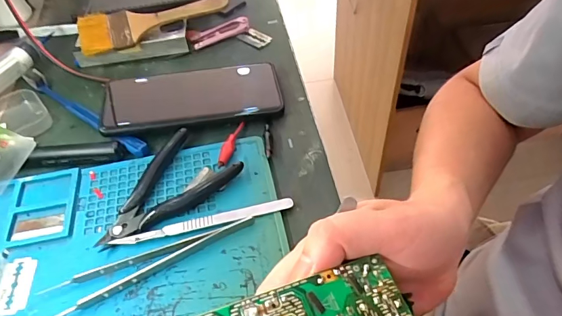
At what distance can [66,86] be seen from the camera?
0.436m

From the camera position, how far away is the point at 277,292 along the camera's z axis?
7.29 inches

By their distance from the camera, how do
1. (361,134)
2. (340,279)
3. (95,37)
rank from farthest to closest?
(361,134) > (95,37) > (340,279)

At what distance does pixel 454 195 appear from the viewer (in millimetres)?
253

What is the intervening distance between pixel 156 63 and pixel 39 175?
175 mm

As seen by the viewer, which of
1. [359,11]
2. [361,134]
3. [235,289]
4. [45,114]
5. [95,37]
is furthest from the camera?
[361,134]

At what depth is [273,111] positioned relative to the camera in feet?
1.215

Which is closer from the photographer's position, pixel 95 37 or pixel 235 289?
pixel 235 289

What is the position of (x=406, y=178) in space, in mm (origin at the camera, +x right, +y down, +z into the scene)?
(382, 66, 1272)

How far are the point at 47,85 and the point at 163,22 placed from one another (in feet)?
0.458

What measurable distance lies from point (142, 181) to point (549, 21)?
0.329 meters

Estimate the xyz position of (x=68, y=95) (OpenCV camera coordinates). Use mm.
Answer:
(-223, -65, 426)

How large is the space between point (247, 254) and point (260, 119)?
13.4 cm

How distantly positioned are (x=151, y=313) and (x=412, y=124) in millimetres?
983

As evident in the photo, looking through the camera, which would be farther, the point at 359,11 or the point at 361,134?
the point at 361,134

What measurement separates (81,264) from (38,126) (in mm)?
167

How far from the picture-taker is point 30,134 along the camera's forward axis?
379 millimetres

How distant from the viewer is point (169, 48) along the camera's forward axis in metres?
0.448

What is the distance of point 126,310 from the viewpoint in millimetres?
263

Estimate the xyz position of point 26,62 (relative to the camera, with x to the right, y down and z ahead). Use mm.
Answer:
(-268, -100, 425)

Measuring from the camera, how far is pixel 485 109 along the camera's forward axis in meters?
0.367

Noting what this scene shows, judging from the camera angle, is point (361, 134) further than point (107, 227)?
Yes

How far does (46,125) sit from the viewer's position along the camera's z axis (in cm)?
38.7
